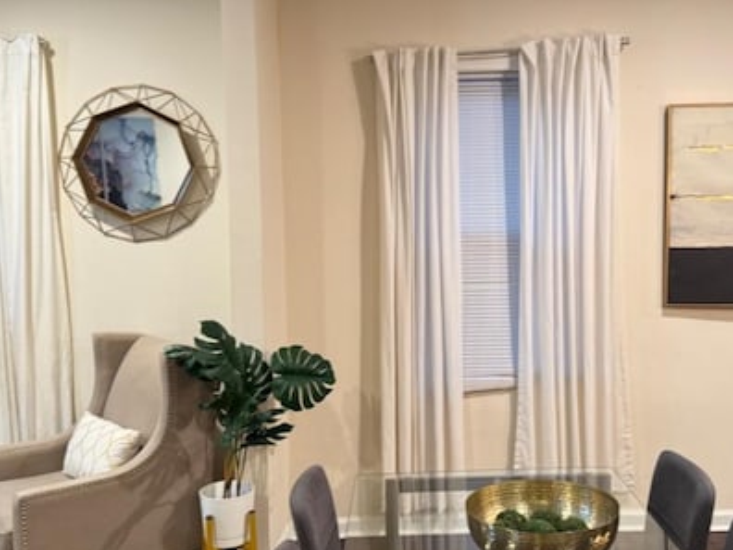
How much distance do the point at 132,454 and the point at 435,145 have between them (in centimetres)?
179

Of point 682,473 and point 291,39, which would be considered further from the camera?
point 291,39

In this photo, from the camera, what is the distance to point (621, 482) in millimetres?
2487

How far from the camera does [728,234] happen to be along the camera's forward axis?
3303mm

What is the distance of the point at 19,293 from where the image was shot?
3.51m

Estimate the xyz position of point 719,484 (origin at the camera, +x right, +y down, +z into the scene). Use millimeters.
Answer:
(1678, 996, 3471)

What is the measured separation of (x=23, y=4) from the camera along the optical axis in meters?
3.54

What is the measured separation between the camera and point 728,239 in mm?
3308

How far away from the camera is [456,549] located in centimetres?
205

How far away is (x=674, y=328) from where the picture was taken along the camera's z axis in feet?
11.2

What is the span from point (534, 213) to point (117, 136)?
1924mm

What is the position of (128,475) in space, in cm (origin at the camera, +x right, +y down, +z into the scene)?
(-87, 73, 286)

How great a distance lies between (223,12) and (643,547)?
2.44 meters

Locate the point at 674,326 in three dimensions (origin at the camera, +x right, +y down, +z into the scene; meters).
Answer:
(1.44, 0.24, 3.42)

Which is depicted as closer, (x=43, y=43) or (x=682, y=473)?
(x=682, y=473)

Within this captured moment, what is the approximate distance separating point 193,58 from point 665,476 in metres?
2.66

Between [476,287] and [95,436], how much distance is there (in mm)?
1730

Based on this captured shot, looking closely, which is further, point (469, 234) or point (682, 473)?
point (469, 234)

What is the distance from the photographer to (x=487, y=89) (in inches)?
134

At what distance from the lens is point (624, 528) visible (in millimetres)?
2125

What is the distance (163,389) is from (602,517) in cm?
172
